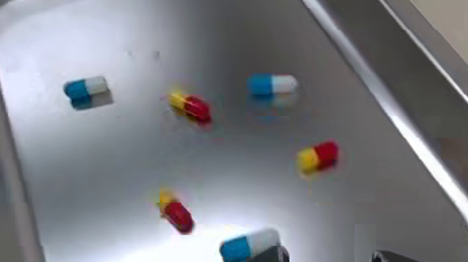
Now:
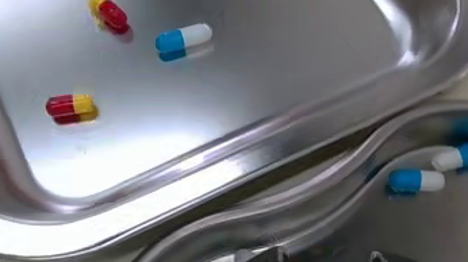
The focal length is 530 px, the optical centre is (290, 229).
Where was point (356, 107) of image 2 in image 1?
out of view
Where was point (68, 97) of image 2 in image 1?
out of view
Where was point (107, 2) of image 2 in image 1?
[174, 202]
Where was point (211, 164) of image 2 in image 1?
out of view
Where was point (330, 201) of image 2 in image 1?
out of view
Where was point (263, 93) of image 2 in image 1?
out of view
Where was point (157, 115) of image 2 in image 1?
out of view
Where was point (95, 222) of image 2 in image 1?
out of view
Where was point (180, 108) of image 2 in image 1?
out of view
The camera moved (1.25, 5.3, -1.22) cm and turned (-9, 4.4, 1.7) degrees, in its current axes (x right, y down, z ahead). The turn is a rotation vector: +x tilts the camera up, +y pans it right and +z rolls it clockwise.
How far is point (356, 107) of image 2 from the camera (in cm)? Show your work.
Match in image 1: out of view, so can't triangulate
Depth ≈ 18.5 cm
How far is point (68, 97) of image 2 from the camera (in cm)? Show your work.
Match in image 1: out of view, so can't triangulate
Depth ≈ 19.7 cm
